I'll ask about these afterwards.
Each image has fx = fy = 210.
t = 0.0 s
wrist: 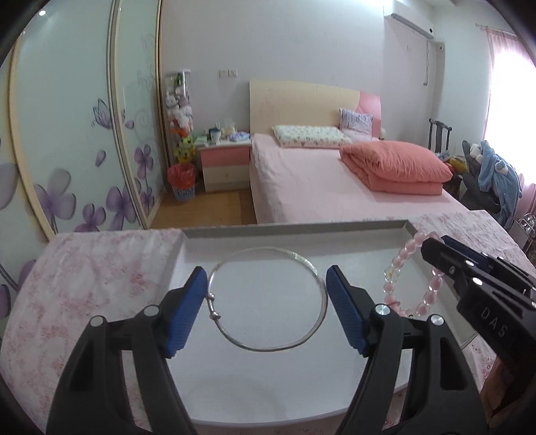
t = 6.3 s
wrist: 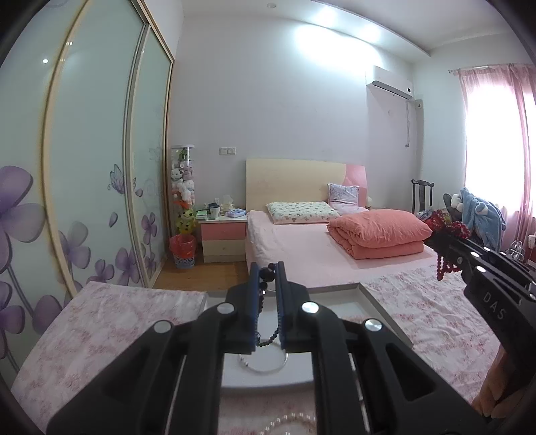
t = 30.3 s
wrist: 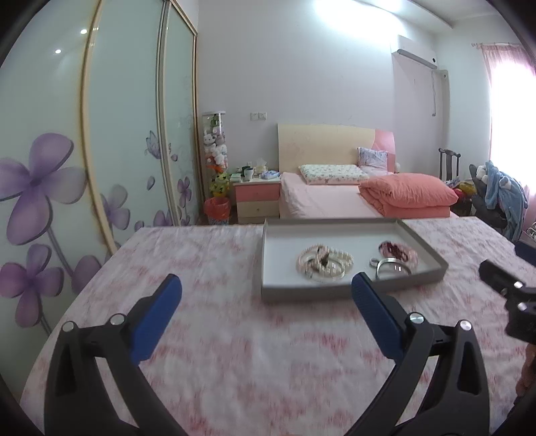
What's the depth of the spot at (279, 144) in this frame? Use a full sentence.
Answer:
Relative to the camera, the spot at (279, 144) sits at a depth of 2.12m.
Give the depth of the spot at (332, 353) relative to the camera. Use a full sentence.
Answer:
The distance from the camera to the spot at (332, 353) is 0.19m.
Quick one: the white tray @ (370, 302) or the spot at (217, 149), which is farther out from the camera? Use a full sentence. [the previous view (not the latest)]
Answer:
Of the spot at (217, 149) and the white tray @ (370, 302), the one with the larger depth is the spot at (217, 149).
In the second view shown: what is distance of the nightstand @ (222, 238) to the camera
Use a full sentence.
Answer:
From where the picture was taken, the nightstand @ (222, 238) is about 1.96m away.
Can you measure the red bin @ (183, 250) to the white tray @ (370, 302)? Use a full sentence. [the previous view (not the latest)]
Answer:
Taking depth into account, the red bin @ (183, 250) and the white tray @ (370, 302) are 1.77m apart.
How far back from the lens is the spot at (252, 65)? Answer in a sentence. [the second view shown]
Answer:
The distance between the camera and the spot at (252, 65) comes out to 1.88m.
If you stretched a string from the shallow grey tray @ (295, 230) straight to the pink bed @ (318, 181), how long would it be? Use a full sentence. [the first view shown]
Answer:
Measured in 3D, the distance from the shallow grey tray @ (295, 230) to the pink bed @ (318, 181) is 0.94m.
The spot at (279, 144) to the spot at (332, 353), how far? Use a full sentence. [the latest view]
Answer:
The distance from the spot at (279, 144) to the spot at (332, 353) is 2.15m.
